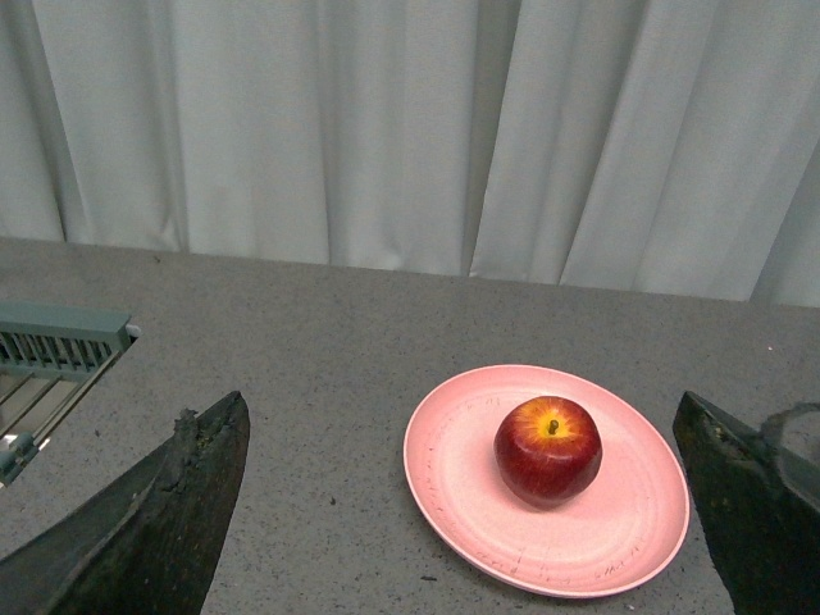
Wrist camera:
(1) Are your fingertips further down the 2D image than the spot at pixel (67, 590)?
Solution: no
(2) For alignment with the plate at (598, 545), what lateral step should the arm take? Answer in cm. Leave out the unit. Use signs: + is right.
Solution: 13.3
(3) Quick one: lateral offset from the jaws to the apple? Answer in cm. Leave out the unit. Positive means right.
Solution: 9.1
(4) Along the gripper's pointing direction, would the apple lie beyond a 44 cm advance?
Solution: no
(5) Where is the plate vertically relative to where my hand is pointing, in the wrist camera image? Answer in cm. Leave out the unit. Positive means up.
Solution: -27.3
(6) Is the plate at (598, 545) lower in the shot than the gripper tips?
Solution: yes
